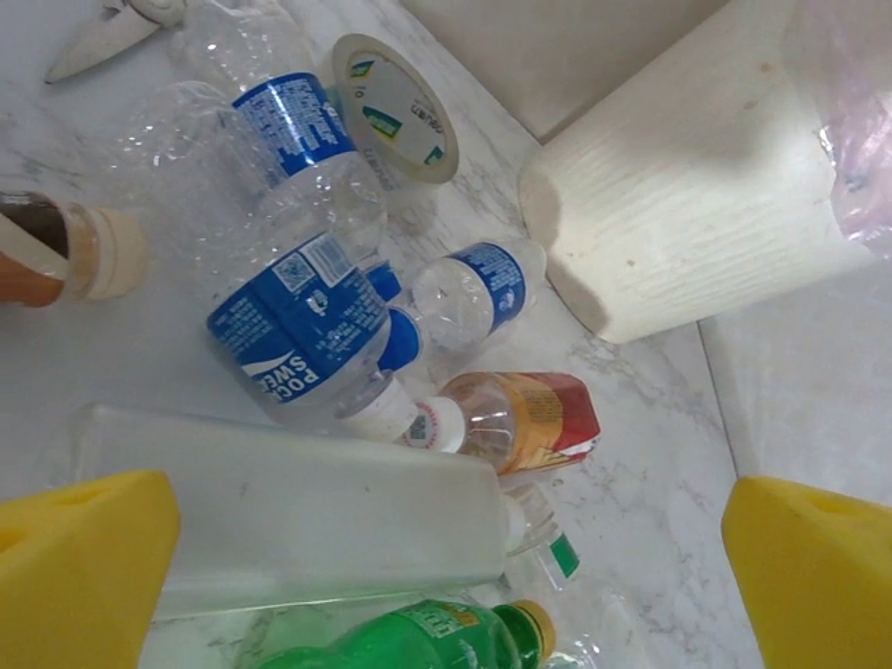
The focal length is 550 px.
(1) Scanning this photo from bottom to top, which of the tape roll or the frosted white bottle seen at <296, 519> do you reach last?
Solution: The tape roll.
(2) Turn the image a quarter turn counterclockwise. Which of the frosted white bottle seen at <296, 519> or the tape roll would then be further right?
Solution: The frosted white bottle.
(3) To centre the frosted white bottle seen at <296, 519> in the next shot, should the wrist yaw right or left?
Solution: Left.
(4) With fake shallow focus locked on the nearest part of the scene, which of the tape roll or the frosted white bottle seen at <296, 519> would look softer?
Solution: The tape roll.
